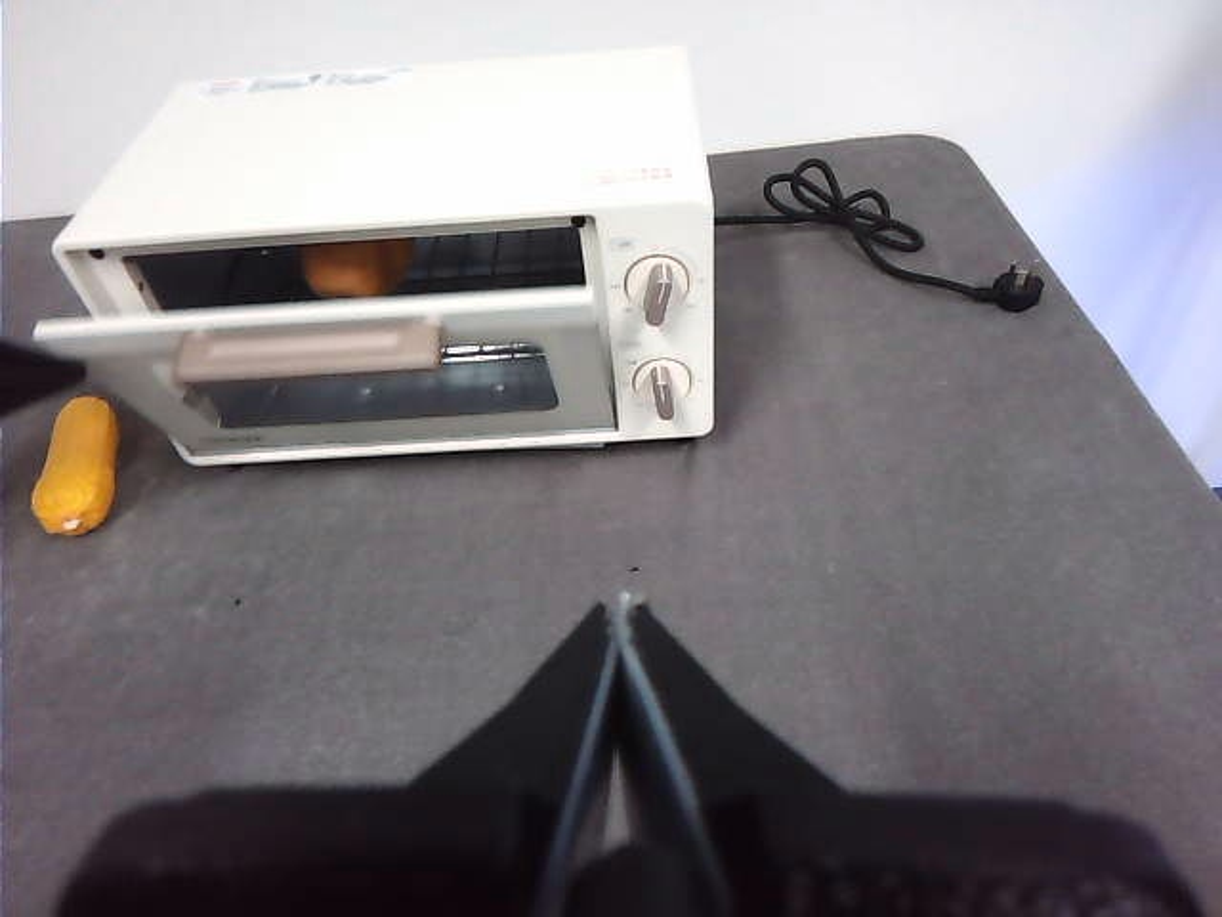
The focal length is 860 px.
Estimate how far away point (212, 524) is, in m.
0.58
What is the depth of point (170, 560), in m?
0.56
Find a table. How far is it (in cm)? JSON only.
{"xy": [917, 497], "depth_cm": 56.5}
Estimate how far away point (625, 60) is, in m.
0.58
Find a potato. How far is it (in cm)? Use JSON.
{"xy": [354, 264], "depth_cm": 53.7}
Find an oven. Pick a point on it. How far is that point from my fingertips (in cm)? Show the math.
Where the fingertips would meet: at (633, 662), depth ~ 12.3 cm
Oven: at (422, 134), depth ~ 52.0 cm
Ahead = object depth - fingertip depth = 52.0 - 12.3 = 39.7 cm
Right of the fingertips ~ -12.3 cm
Down from the fingertips ~ -22.3 cm
Distance = sqrt(ahead**2 + right**2 + down**2) = sqrt(39.7**2 + (-12.3)**2 + (-22.3)**2) = 47.2 cm
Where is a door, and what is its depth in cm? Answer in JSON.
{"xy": [308, 352], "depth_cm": 46.4}
